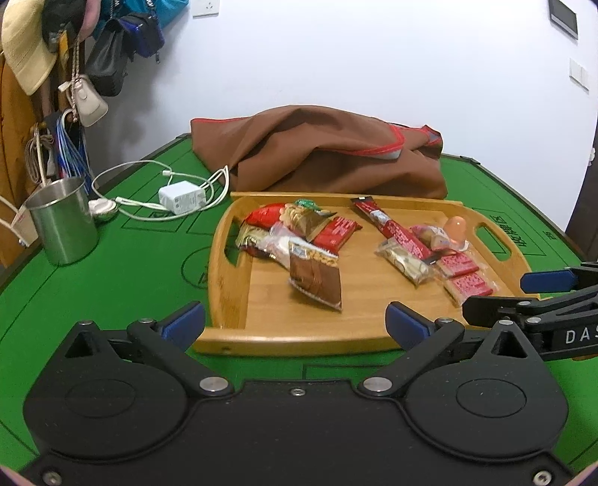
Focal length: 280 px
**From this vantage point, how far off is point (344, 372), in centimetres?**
19.4

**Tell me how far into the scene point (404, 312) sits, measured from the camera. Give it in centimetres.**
11.9

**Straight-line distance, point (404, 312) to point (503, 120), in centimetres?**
102.8

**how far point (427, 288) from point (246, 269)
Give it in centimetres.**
18.6

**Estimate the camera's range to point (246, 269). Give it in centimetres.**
27.1

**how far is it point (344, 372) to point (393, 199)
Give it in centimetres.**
28.8

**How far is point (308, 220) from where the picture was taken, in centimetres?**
30.8

